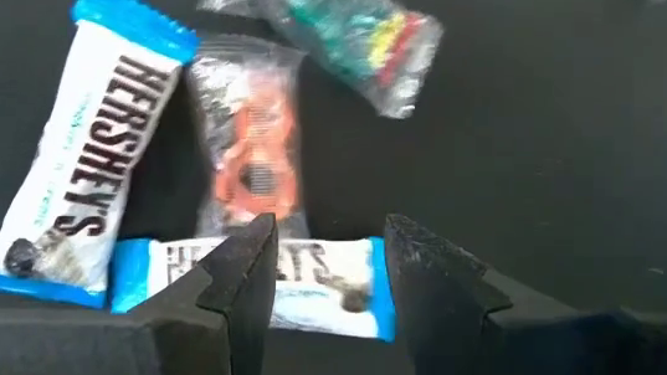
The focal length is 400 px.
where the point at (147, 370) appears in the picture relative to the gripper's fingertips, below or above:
below
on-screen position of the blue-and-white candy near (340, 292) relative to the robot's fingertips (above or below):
below
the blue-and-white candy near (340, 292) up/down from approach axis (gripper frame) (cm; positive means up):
-2.8
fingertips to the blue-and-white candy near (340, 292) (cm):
3.1
